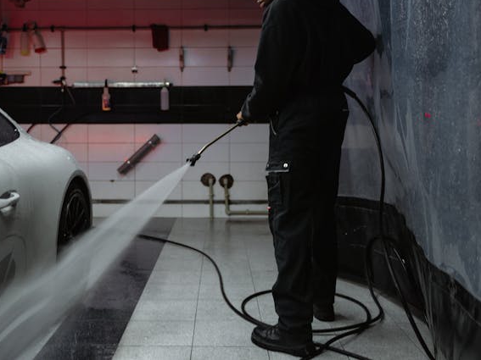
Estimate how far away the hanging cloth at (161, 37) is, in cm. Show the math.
Opposite edges: (159, 24), (159, 51)
True size: about 32.5 cm
Apparent size = 51 - 24 = 27 px
Focal length: about 480 px
Distance from the camera = focal length * true size / apparent size = 480 * 32.5 / 27 = 577.8 cm
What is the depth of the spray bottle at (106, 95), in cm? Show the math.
Opposite edges: (106, 79), (106, 111)
True size: about 38.6 cm
Apparent size = 111 - 79 = 32 px
Distance from the camera = focal length * true size / apparent size = 480 * 38.6 / 32 = 579.0 cm
